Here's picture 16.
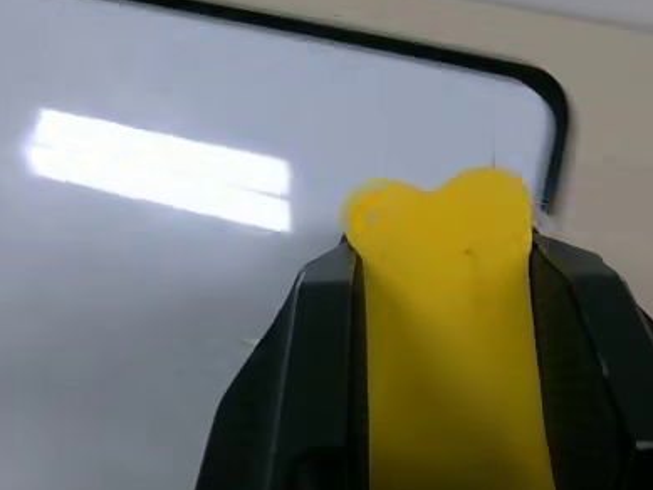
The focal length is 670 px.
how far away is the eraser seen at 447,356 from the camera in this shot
89 millimetres

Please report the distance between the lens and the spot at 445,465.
85 millimetres

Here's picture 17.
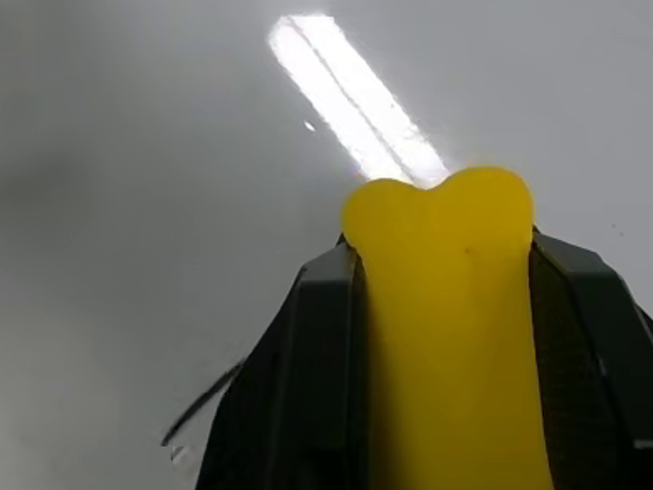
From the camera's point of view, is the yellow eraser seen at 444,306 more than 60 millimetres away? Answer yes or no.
yes

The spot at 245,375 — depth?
72 millimetres

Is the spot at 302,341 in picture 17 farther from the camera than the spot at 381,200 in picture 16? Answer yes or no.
no

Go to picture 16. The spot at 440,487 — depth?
84 millimetres

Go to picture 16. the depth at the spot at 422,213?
95 millimetres

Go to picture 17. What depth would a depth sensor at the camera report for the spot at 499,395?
86 millimetres

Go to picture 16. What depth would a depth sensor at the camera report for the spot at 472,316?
90 millimetres

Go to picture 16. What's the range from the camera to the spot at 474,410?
87 millimetres

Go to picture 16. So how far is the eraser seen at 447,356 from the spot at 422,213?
21 millimetres

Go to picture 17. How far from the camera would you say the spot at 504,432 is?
85 millimetres

